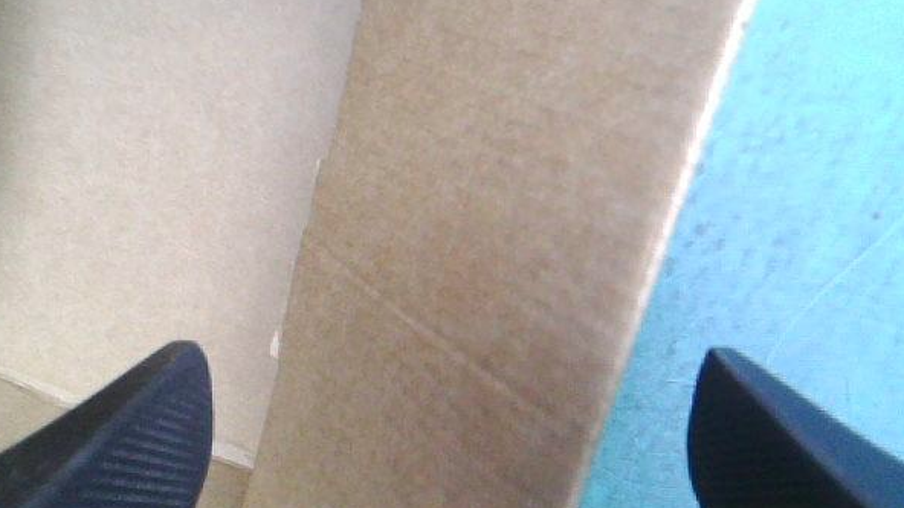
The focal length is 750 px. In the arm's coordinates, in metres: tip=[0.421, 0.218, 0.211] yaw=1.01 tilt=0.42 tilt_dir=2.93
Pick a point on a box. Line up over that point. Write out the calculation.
Box: at (110, 243)
Going straight down, the gripper lands at: (503, 310)
Offset right in the picture ~ -0.140 m
Offset up in the picture ~ 0.020 m
Picture right, in the arm's axes = (cos(yaw), sin(yaw)) = (cos(1.01), sin(1.01)) = (0.532, 0.847)
Picture up, in the arm's axes = (-sin(yaw), cos(yaw)) = (-0.847, 0.532)
Move = offset right * picture right + offset up * picture up = -0.140 * (0.532, 0.847) + 0.020 * (-0.847, 0.532) = (-0.091, -0.108) m
New position = tip + move = (0.421, 0.218) + (-0.091, -0.108) = (0.330, 0.110) m
Length of the move = sqrt((-0.091)**2 + (-0.108)**2) = 0.141 m
Lined up already (within 0.02 m)? 0.141 >= 0.02, so no
